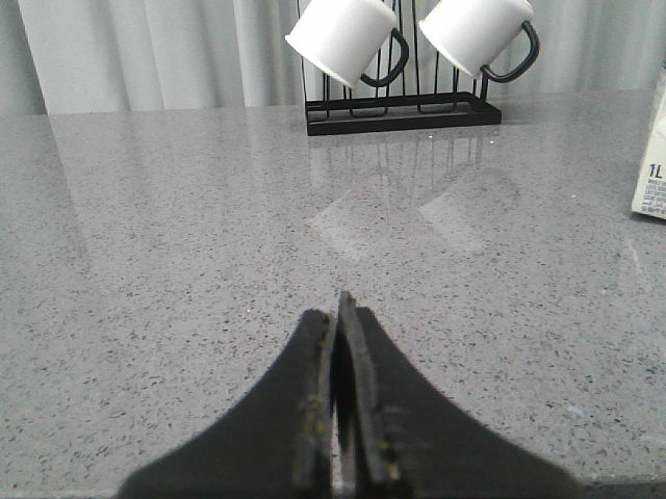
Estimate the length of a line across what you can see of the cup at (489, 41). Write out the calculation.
Physical span ≈ 10.9 cm
Edges: (429, 41), (538, 41)
Span in pixels = 538 - 429 = 109 px
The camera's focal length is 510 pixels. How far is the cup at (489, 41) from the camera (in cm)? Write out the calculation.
Depth = focal length × physical span / span in pixels = 510 × 10.9 / 109 = 51.0 cm
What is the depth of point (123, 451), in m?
0.191
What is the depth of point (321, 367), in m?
0.090
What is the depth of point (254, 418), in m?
0.072
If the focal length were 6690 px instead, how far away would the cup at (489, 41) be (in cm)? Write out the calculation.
Depth = focal length × physical span / span in pixels = 6690 × 10.9 / 109 = 669.0 cm
